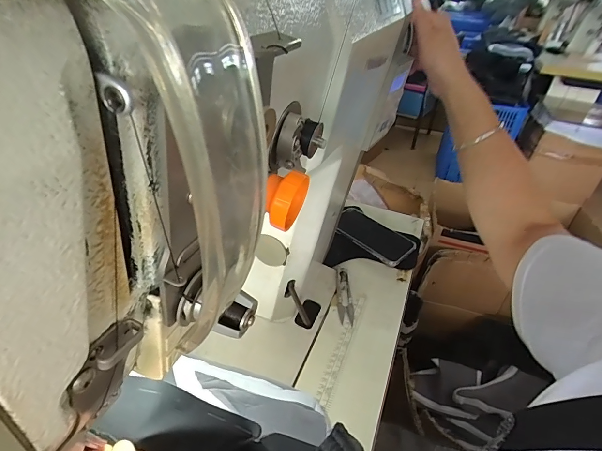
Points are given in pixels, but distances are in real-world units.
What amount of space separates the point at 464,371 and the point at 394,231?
0.639 meters

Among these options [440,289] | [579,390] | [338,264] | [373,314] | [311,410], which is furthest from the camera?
[440,289]

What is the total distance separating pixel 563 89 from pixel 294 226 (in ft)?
8.374

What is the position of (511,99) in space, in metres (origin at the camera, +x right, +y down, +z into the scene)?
(1.227, -0.733, 2.057)

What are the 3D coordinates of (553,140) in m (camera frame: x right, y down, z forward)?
(1.491, -0.501, 2.078)

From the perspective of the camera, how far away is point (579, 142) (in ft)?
6.693

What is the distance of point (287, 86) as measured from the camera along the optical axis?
25.7cm

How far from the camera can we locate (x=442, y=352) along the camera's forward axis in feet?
3.709

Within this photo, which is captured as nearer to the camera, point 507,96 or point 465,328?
point 465,328

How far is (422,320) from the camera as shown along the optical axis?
1.157 metres

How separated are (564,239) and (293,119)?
1.142 ft

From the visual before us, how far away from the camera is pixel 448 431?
109.3 cm

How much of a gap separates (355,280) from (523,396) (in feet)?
2.463

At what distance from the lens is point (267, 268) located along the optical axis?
452 mm

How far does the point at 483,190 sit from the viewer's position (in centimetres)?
47.8

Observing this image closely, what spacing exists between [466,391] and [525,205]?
30.21 inches

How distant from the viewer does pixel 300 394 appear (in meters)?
0.418

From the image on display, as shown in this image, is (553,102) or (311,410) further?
(553,102)

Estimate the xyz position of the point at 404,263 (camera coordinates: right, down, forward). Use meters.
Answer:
(0.189, 0.068, 0.640)

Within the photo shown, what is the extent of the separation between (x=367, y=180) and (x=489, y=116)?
0.891 metres

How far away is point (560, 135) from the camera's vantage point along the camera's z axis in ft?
6.797

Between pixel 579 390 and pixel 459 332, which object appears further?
pixel 459 332

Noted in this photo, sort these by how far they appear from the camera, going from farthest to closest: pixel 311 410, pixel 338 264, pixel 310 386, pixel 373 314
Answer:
pixel 338 264 > pixel 373 314 > pixel 310 386 > pixel 311 410
